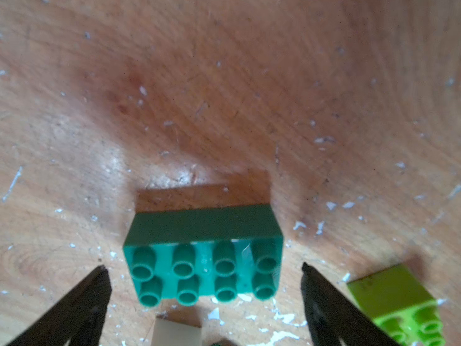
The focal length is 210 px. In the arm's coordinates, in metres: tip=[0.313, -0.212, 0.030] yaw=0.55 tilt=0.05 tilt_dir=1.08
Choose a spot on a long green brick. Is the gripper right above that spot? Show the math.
Long green brick: at (203, 251)
Spot straight below the gripper: (202, 276)
Gap right in the image: about 0.001 m
Gap up in the image: about 0.018 m
Image right, in the arm's axes = (cos(yaw), sin(yaw)) = (cos(0.55), sin(0.55)) = (0.853, 0.523)
Image up, in the arm's axes = (-sin(yaw), cos(yaw)) = (-0.523, 0.853)
Move = gap right * image right + gap up * image up = 0.001 * (0.853, 0.523) + 0.018 * (-0.523, 0.853) = (-0.009, 0.016) m
Target = tip + move = (0.313, -0.212) + (-0.009, 0.016) = (0.304, -0.196) m
Distance to move = sqrt((-0.009)^2 + 0.016^2) = 0.018 m
Lined up (within 0.02 m)? 0.018 < 0.02, so yes
